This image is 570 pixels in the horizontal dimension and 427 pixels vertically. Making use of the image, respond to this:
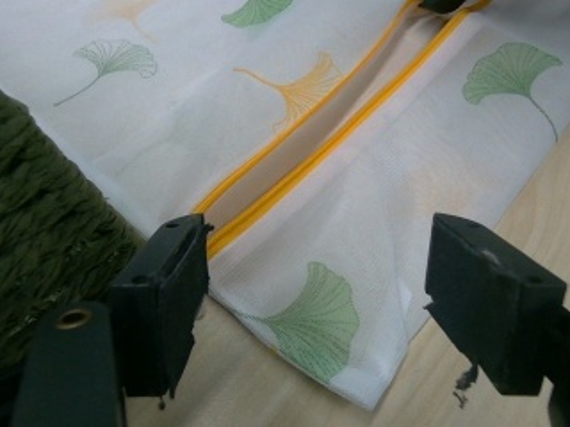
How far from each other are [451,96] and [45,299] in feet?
0.650

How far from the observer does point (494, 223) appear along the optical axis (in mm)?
165

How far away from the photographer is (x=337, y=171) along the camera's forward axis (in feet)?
0.585

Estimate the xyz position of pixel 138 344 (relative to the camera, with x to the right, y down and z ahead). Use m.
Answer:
(-0.026, 0.023, 0.068)

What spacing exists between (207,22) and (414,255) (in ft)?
0.604

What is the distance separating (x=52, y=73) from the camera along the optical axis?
0.709ft

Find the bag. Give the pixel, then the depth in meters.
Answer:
(357,178), 0.176 meters

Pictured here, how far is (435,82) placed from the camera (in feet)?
0.675

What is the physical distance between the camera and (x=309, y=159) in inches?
7.14

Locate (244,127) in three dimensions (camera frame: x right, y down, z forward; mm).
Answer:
(-20, -43, 192)

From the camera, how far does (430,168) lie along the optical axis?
0.179 m

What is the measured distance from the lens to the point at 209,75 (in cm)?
21.2

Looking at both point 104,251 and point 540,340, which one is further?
point 104,251

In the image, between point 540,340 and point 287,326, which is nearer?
point 540,340

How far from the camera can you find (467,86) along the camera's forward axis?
0.669 ft

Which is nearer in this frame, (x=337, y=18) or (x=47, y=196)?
(x=47, y=196)

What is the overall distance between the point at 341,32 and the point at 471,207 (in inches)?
5.05

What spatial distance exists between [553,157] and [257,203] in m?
0.143
